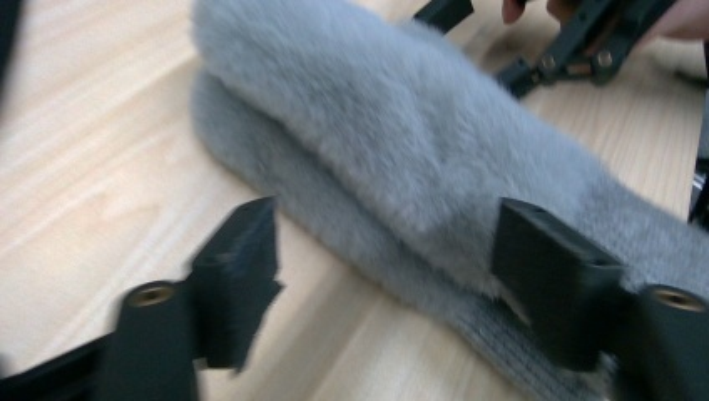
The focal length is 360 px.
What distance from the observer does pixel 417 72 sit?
125mm

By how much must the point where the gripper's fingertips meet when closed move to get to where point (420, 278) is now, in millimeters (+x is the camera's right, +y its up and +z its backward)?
(19, -26, -42)

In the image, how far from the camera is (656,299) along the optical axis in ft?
0.206

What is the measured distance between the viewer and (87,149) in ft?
0.551

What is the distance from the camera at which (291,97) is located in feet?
0.433

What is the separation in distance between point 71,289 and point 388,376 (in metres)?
0.132

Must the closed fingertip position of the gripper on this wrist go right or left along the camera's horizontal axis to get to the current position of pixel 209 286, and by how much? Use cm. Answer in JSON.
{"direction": "left", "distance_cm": 3.6}

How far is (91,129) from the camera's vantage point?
173 mm

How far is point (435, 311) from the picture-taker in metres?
0.159

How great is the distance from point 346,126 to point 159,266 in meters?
0.099

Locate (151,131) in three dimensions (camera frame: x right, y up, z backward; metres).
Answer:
(-0.101, 0.035, -0.179)

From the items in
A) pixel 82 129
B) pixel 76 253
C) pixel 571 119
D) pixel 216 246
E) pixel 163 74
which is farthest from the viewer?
pixel 571 119

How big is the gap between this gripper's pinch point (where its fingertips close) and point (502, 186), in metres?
0.040

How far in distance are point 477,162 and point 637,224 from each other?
0.072 m

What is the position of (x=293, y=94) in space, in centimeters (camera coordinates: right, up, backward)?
(-2.2, 3.9, -13.1)

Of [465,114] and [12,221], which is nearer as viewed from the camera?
[465,114]

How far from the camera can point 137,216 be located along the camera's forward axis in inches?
6.27

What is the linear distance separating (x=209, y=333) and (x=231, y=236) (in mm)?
19

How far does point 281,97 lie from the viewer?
0.438ft

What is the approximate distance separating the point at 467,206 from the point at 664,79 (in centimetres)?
27.5

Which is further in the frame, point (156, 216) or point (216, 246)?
point (156, 216)

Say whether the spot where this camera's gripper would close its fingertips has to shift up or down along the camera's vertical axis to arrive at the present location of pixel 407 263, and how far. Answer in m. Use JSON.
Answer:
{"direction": "down", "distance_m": 0.019}

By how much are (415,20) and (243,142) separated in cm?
12.3

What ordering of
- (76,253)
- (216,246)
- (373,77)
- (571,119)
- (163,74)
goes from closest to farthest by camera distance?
1. (216,246)
2. (373,77)
3. (76,253)
4. (163,74)
5. (571,119)

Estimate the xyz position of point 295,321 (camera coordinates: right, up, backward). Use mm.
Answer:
(-25, -51, -153)

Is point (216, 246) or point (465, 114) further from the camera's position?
point (465, 114)

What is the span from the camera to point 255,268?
0.079m
